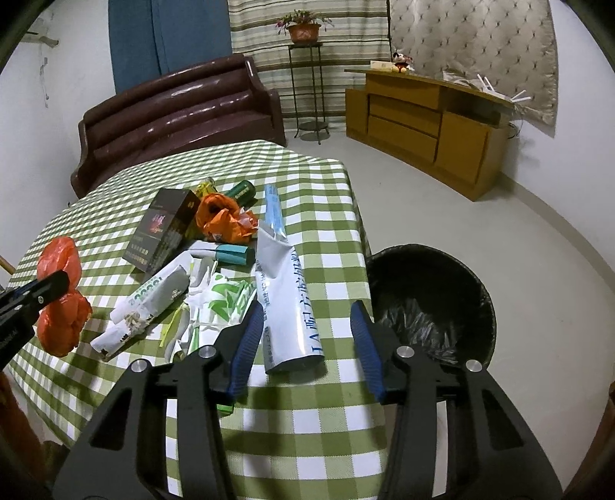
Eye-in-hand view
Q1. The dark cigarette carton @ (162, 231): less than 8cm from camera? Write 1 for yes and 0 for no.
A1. 0

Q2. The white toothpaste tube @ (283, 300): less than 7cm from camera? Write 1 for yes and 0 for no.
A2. 0

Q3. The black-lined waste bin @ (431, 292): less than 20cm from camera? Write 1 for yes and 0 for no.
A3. 0

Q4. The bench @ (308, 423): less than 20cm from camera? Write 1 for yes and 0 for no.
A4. 1

